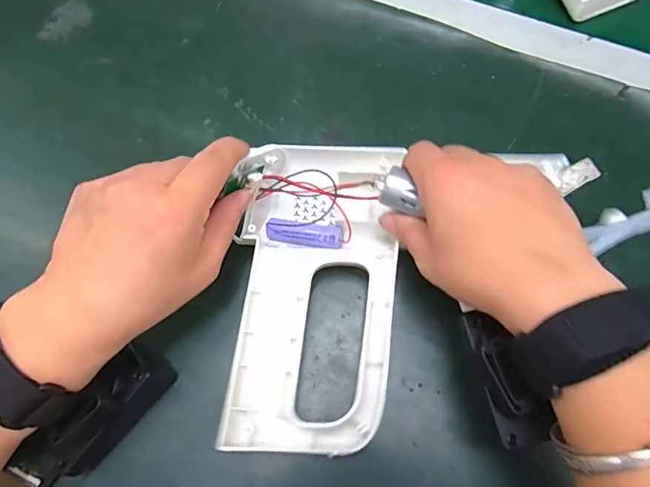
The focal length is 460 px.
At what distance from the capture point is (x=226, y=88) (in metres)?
0.35

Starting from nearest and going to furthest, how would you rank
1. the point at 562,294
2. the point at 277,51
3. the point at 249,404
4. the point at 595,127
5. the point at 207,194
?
1. the point at 562,294
2. the point at 207,194
3. the point at 249,404
4. the point at 595,127
5. the point at 277,51

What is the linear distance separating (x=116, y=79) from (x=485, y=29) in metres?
0.30

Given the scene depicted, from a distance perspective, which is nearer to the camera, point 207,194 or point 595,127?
point 207,194

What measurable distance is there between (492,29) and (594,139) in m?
0.12

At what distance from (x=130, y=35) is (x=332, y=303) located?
0.910 feet

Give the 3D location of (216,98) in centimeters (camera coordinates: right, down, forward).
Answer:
(-8.3, -11.1, 35.1)

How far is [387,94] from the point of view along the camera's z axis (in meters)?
0.35

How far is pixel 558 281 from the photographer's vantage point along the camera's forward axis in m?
0.18

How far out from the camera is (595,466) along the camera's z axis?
0.17 m

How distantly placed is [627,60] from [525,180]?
213mm

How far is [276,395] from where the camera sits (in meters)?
0.25

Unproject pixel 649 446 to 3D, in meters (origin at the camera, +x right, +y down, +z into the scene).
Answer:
(0.117, 0.073, 0.162)

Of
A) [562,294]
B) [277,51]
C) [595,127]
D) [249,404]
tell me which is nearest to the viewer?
[562,294]

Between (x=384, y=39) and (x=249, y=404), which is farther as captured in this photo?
(x=384, y=39)

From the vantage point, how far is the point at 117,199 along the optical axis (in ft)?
0.69

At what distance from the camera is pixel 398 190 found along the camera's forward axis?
25.1cm

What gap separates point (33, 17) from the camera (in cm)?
38.5

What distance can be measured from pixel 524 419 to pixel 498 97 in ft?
0.76

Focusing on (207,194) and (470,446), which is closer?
(207,194)

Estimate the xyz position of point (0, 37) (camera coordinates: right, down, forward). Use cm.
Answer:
(-27.1, -17.2, 38.5)

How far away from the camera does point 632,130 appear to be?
0.32 meters

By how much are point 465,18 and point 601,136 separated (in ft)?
0.46
